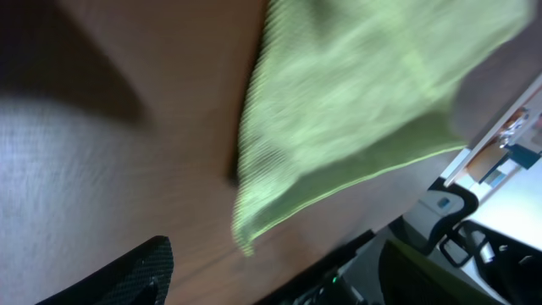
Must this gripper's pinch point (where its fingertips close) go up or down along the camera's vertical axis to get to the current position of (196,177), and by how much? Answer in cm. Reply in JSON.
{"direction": "up", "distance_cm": 2.1}

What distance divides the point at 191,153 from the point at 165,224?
0.164 feet

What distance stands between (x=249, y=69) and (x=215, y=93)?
0.060 ft

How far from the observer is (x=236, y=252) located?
243mm

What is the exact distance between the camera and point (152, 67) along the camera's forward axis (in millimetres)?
93

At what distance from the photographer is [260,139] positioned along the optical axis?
0.15 meters

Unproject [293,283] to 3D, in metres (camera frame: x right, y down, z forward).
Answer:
(0.035, 0.223, 0.471)

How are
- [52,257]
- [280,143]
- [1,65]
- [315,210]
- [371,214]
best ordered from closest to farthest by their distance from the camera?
[1,65] → [52,257] → [280,143] → [315,210] → [371,214]

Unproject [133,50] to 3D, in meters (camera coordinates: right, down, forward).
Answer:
(-0.044, -0.032, 0.086)

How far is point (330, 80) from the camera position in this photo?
155 millimetres

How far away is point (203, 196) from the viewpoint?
0.520ft

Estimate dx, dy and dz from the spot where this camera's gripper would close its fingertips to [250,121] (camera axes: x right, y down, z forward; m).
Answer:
(-0.010, -0.049, 0.040)

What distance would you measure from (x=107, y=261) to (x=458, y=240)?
197.5 cm

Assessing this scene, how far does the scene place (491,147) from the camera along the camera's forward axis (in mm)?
1070

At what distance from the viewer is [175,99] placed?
0.11 metres

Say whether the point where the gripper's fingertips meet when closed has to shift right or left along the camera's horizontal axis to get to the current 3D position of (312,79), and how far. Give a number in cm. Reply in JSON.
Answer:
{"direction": "right", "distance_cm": 2.2}

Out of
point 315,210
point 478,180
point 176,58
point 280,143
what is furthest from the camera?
point 478,180

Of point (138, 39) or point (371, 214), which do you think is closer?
point (138, 39)

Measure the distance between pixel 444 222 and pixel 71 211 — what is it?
2.02 m

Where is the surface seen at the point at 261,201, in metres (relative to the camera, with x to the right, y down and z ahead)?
(-0.007, 0.030, 0.173)

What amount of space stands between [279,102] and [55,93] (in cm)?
9.0

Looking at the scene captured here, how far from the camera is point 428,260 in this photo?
2.94 inches

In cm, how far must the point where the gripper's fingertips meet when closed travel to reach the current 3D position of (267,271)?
27.2

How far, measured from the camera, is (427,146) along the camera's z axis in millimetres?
291

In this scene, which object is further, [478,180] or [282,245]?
[478,180]

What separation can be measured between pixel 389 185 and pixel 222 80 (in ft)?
1.43

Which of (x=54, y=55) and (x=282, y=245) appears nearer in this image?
(x=54, y=55)
